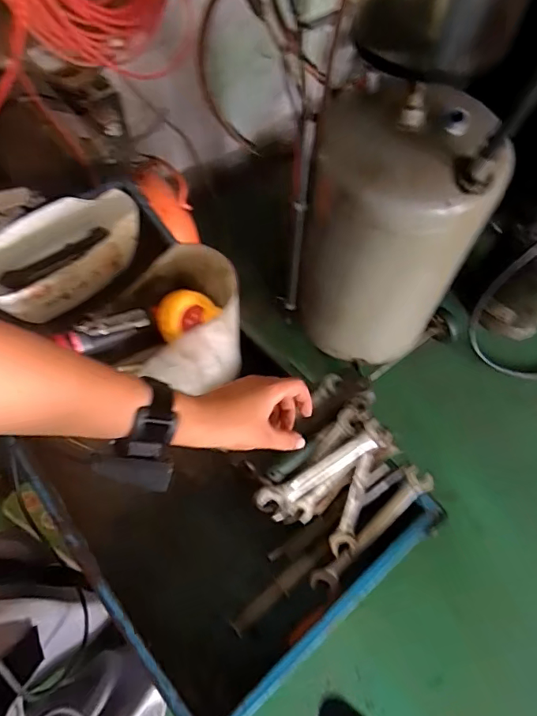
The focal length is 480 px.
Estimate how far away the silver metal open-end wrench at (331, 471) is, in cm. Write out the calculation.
Opposite edges: (264, 512), (386, 431)
True size across the line of sight ~ 17.1 cm
Size in the image = sqrt((386 - 264)**2 + (512 - 431)**2) = 146 px
Depth = focal length * true size / size in the image = 480 * 17.1 / 146 = 56.2 cm
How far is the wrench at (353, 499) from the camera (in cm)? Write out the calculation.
Opposite edges: (373, 455), (336, 557)
True size across the line of sight ~ 12.9 cm
Size in the image = sqrt((373 - 336)**2 + (557 - 455)**2) = 109 px
Depth = focal length * true size / size in the image = 480 * 12.9 / 109 = 56.8 cm
